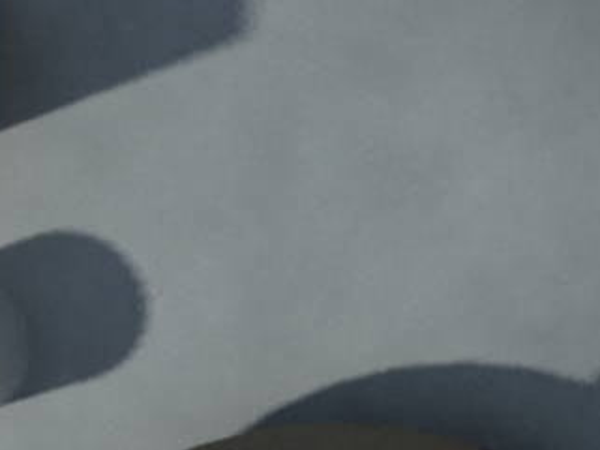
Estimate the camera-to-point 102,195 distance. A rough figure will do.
172mm
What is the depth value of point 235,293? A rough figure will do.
170mm
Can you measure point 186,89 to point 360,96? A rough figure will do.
46mm
